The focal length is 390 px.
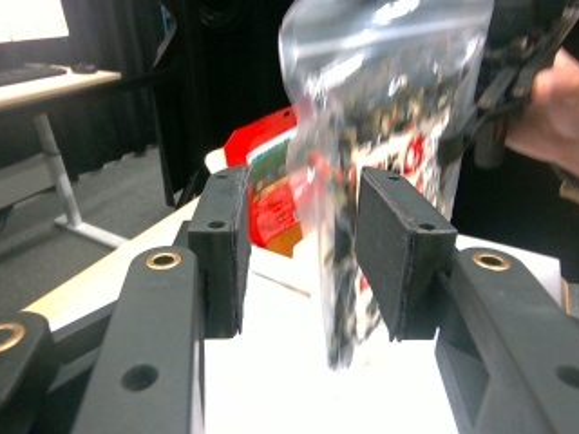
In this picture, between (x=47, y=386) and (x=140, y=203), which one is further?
(x=140, y=203)

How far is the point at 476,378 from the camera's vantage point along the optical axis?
7.4 centimetres

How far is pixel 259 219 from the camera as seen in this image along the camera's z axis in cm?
46.1

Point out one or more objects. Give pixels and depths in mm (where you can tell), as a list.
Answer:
- red box (272, 181): 445 mm
- bag (375, 89)

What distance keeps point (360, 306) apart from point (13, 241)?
6.716 ft

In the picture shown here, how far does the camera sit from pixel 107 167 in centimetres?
253.0

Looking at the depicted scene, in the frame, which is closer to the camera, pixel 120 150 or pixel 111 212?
pixel 111 212

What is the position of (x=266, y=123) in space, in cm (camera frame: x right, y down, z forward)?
(-2.3, -9.5, 39.9)

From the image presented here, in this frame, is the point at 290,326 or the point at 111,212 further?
the point at 111,212

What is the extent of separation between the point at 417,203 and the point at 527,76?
237 millimetres

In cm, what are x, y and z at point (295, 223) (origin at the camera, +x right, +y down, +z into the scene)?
(0.8, 0.8, 50.2)

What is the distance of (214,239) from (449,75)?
199mm

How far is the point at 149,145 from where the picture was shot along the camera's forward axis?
2746 mm

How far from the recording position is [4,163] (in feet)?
6.060

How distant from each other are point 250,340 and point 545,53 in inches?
14.02

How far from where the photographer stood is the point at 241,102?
1.434m

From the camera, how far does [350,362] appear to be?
0.251 m

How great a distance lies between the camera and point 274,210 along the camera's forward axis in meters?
0.471
